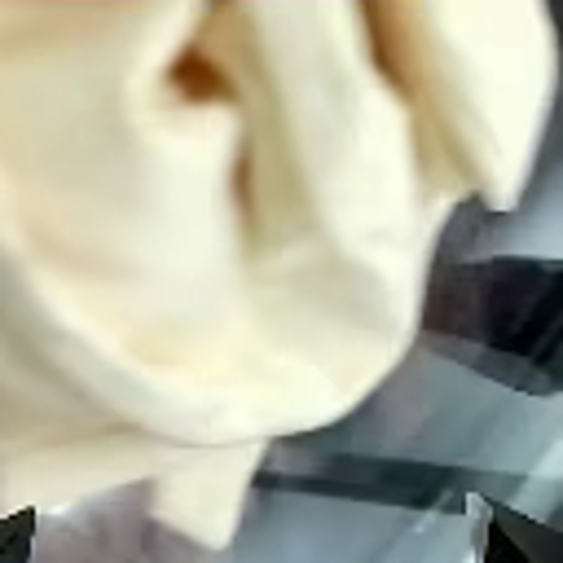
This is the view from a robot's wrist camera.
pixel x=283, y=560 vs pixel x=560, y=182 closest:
Pixel x=283, y=560.
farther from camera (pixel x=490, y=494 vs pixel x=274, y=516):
Pixel x=490, y=494.
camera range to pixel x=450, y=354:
451 mm.
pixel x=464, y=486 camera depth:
484 mm.
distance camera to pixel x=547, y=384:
525 mm.
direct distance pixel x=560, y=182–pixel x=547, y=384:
105 mm.
